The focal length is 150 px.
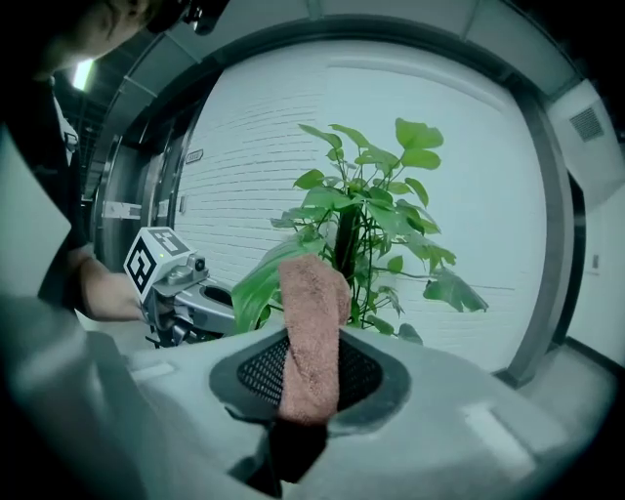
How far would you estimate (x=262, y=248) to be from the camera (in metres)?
0.908

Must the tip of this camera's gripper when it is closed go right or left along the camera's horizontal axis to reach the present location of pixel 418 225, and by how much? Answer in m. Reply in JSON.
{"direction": "right", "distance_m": 0.314}

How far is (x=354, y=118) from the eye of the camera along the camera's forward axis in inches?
28.88

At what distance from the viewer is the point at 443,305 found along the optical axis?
0.687 metres

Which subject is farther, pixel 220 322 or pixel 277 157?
pixel 277 157

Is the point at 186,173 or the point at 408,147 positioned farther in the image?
the point at 186,173

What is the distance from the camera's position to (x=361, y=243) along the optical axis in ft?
1.565

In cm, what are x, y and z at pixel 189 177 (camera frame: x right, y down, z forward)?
(-111.6, -65.7, 102.5)

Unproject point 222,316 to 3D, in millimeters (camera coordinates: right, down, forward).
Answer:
(-101, 74, 141)

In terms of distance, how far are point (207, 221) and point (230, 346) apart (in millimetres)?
1251

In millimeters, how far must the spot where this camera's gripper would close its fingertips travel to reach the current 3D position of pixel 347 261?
373

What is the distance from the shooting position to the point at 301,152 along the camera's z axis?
32.19 inches

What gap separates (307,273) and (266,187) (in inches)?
36.64

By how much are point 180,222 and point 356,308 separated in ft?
5.134

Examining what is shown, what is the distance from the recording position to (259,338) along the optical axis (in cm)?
7.5

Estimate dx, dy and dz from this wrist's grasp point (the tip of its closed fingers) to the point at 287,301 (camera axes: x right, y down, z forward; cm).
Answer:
(-1.0, -2.0, -1.6)

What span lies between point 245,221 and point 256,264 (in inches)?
11.60

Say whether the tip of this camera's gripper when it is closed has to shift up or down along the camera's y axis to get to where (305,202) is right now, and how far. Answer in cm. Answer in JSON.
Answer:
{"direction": "up", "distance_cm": 14.3}

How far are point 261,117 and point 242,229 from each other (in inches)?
34.29

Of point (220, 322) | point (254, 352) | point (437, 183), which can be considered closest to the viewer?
point (254, 352)

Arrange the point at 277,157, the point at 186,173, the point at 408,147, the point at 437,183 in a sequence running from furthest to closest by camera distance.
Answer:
the point at 186,173 > the point at 277,157 > the point at 437,183 > the point at 408,147

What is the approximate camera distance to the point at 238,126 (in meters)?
0.900

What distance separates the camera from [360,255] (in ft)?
1.572

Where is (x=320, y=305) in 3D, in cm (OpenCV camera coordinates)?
(0.4, 3.2, 8.3)

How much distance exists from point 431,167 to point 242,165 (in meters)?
1.084

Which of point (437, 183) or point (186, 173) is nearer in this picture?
point (437, 183)

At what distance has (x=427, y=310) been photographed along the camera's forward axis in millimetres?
715
